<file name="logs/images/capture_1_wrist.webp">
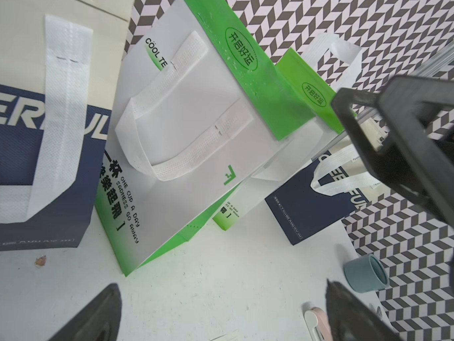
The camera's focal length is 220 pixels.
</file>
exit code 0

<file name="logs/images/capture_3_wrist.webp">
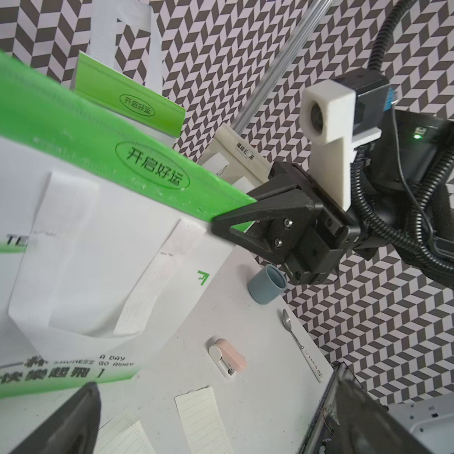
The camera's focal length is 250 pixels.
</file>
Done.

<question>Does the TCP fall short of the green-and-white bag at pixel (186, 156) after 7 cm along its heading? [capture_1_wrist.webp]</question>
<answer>yes</answer>
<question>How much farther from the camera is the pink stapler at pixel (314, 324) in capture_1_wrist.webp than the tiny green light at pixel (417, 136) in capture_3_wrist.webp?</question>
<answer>19.3 cm</answer>
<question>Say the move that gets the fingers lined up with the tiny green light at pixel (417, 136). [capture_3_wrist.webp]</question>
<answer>right: 18.0 cm, then up: 6.7 cm</answer>
